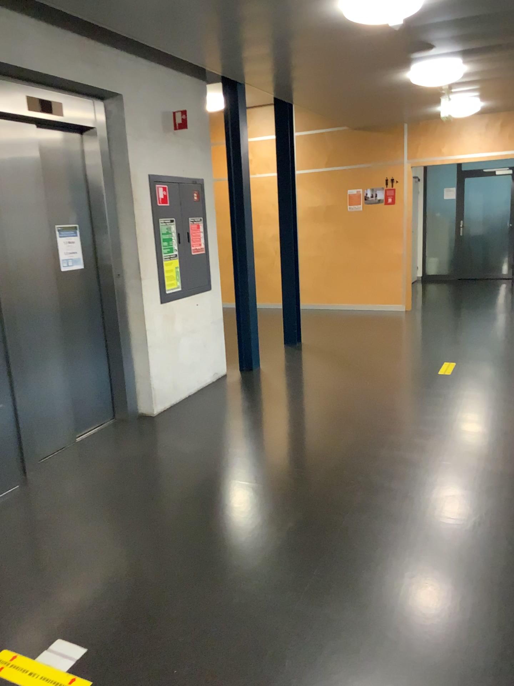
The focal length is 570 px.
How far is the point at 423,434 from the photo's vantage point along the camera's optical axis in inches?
146

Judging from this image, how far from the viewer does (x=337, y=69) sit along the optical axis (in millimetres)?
4469

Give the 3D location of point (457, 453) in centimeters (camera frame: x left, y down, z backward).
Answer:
(-120, 70, -339)

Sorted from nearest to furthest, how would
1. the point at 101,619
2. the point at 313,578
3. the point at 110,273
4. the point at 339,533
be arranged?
the point at 101,619, the point at 313,578, the point at 339,533, the point at 110,273

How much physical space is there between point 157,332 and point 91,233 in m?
0.90

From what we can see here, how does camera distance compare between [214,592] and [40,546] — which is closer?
[214,592]

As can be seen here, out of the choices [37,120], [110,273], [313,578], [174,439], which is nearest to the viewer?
[313,578]

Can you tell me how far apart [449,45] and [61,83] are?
258 cm

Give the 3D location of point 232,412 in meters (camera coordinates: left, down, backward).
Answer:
(0.18, 0.59, -4.36)

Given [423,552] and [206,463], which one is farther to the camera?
[206,463]

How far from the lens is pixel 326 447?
11.7 ft

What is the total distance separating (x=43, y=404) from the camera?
3.58 meters

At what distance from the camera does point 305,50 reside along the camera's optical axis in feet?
12.9

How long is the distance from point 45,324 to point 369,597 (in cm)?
253

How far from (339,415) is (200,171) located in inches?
95.3

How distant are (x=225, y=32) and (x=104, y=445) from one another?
107 inches

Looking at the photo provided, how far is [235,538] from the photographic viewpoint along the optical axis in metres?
2.61

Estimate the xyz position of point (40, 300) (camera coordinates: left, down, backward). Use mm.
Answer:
(1353, -221, -3564)

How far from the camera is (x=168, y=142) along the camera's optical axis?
4.46 meters

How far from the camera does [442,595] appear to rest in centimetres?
215

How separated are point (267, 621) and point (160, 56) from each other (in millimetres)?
3761

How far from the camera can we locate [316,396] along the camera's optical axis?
453cm
